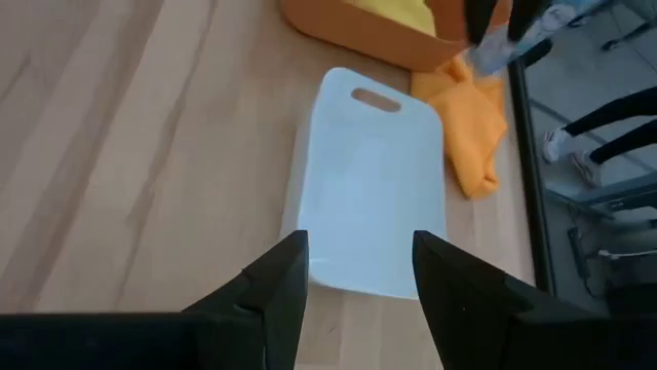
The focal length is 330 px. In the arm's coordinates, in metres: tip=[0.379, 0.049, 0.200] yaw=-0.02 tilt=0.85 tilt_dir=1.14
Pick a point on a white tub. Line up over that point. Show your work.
White tub: pixel (370, 185)
Where the gripper would land: (242, 294)
Offset right in the image ~ 0.130 m
Offset up in the image ~ 0.124 m
Image right, in the arm's axes = (cos(yaw), sin(yaw)) = (cos(-0.02), sin(-0.02)) = (1.000, -0.020)
Image up, in the arm's axes = (-sin(yaw), cos(yaw)) = (0.020, 1.000)
Move = offset right * image right + offset up * image up = 0.130 * (1.000, -0.020) + 0.124 * (0.020, 1.000) = (0.132, 0.121) m
New position = tip + move = (0.379, 0.049) + (0.132, 0.121) = (0.511, 0.170) m
Length of the move = sqrt(0.132**2 + 0.121**2) = 0.179 m
Lined up before the move (within 0.02 m)? 0.179 >= 0.02, so no
